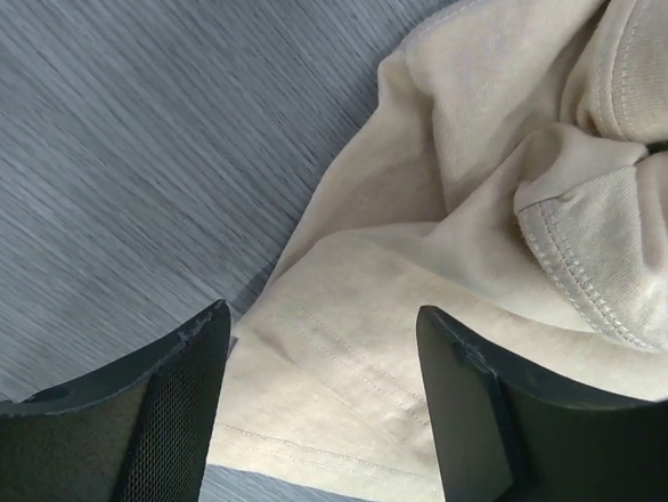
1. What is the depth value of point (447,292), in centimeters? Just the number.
16.9
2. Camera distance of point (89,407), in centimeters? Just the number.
6.5
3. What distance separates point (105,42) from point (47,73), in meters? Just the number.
0.020
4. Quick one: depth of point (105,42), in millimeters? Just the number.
133
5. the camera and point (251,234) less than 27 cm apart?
Yes
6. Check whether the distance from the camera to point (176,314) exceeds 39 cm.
No
